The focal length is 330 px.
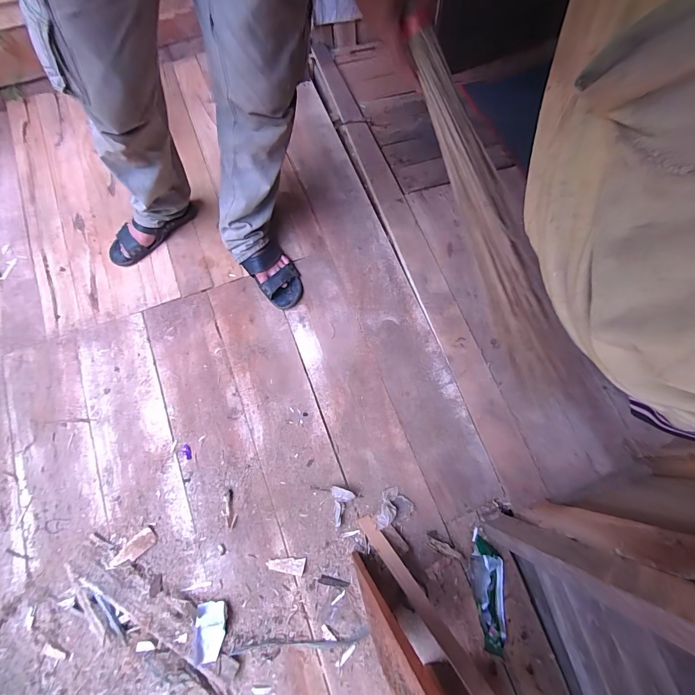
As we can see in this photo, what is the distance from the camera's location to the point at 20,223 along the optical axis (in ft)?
3.17

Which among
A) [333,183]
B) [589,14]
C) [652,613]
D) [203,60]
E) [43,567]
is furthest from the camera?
[203,60]

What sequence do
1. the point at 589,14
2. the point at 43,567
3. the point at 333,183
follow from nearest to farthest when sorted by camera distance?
the point at 589,14
the point at 43,567
the point at 333,183

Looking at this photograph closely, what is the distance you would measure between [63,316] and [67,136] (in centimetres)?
63.1

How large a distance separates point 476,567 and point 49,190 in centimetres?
153.6

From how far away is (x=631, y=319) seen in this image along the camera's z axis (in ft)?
0.59

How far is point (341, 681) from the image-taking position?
0.69 m

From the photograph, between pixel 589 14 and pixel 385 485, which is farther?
pixel 385 485

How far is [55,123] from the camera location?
3.530 ft

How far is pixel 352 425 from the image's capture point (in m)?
0.82

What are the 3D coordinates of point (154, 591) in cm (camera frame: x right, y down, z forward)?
(-41.0, 51.8, 71.0)

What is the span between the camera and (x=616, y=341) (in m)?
0.18

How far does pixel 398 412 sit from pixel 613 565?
1.575 ft

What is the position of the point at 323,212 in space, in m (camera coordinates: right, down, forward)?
(-0.072, -0.400, 0.992)

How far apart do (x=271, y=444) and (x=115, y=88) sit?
2.328 feet

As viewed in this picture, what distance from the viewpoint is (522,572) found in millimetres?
751

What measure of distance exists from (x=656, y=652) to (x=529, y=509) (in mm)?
338

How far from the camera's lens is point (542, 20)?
3.730ft

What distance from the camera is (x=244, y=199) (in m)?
0.77

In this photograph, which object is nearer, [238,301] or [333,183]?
[238,301]

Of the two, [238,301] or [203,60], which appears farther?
[203,60]

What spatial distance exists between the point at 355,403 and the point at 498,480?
38.8cm

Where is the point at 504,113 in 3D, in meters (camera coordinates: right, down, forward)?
(0.596, -0.888, 1.267)
